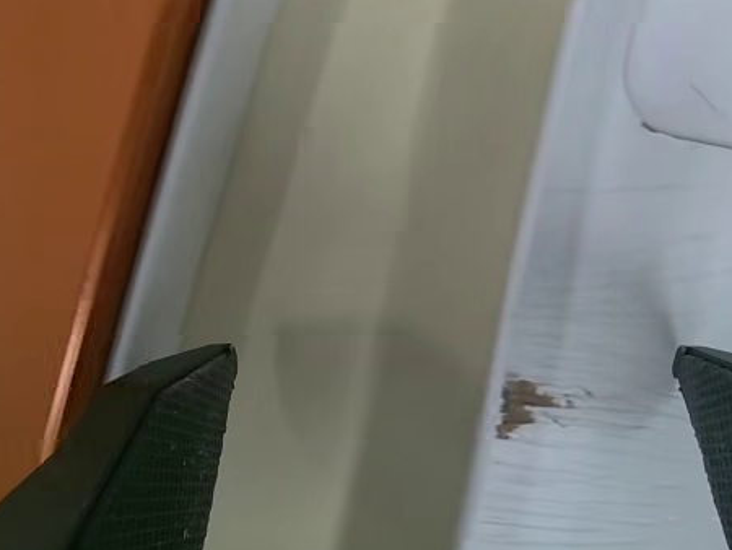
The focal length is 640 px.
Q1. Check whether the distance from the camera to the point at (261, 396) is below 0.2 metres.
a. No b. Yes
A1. b. Yes

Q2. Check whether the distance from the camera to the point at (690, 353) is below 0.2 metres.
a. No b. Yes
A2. b. Yes

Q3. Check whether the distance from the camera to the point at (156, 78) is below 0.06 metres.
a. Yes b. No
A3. b. No

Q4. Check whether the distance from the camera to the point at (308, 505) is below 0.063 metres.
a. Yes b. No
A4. b. No

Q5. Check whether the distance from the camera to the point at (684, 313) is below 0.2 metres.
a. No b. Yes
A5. b. Yes

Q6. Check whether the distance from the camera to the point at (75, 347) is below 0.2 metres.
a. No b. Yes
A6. b. Yes

